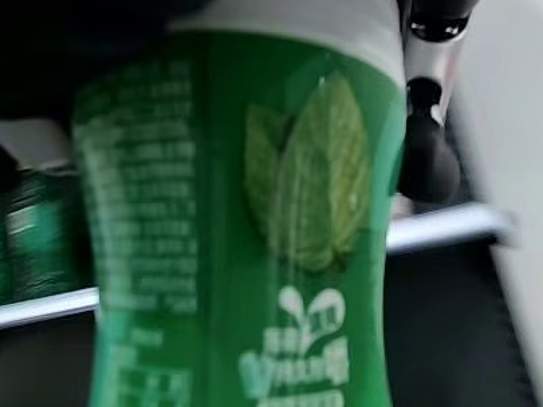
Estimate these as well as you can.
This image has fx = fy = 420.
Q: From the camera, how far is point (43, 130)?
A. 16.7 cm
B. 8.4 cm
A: B.
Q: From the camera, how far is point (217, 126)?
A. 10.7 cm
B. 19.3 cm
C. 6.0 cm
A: C.
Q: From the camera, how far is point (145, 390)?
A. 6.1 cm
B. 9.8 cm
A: A.
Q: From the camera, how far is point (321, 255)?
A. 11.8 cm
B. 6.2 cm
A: B.
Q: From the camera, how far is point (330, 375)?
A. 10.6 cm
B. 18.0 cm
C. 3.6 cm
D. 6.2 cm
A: D.
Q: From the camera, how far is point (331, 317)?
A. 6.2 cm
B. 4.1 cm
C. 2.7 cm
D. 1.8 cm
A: A.
